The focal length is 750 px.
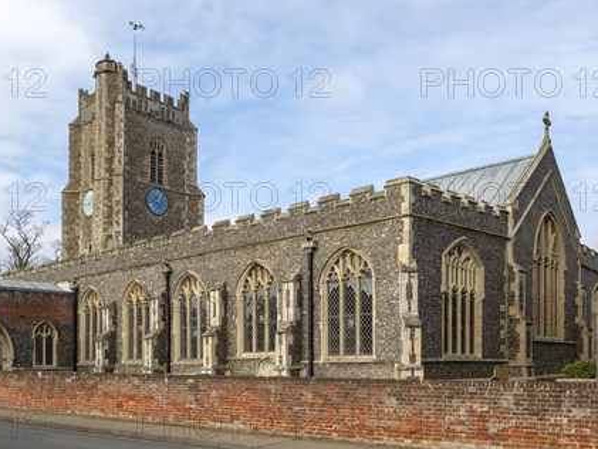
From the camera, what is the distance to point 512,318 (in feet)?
80.3

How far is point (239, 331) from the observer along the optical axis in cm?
2623

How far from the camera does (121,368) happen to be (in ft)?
105

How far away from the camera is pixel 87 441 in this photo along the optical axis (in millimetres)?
15296

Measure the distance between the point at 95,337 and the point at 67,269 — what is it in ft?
14.4

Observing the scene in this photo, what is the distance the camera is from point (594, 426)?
1165cm

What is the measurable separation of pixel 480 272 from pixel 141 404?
11.4 m

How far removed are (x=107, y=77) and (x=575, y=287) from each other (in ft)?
90.3

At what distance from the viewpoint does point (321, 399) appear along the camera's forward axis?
14853 millimetres

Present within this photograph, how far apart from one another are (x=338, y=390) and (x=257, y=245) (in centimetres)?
1146

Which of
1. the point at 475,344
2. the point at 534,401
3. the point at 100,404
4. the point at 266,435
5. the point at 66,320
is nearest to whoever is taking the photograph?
the point at 534,401

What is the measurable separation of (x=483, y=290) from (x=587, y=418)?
11907 millimetres

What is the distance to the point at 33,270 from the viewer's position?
126 feet

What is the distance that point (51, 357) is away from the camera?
34046 mm

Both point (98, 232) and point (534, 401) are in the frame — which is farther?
point (98, 232)

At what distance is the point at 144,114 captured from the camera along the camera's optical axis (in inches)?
1724

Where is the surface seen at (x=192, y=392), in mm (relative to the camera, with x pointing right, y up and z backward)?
(-2449, -3868, -17063)

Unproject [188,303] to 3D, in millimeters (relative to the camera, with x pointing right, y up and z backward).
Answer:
(-4316, -3070, -29033)

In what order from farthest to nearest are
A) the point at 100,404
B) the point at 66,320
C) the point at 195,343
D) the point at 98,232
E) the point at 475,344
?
the point at 98,232 → the point at 66,320 → the point at 195,343 → the point at 475,344 → the point at 100,404

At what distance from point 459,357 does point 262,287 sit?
23.3ft

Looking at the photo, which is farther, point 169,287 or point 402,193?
point 169,287

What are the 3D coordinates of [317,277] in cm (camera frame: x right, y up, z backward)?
(57, -167, -2348)
